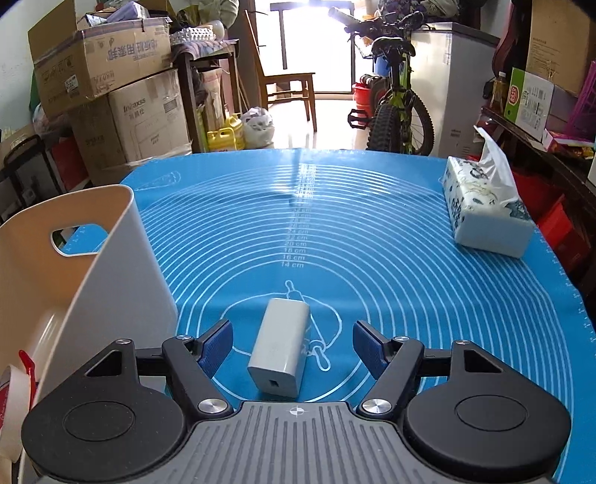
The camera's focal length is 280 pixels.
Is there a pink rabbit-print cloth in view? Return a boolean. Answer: False
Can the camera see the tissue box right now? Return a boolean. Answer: True
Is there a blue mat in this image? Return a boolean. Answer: True
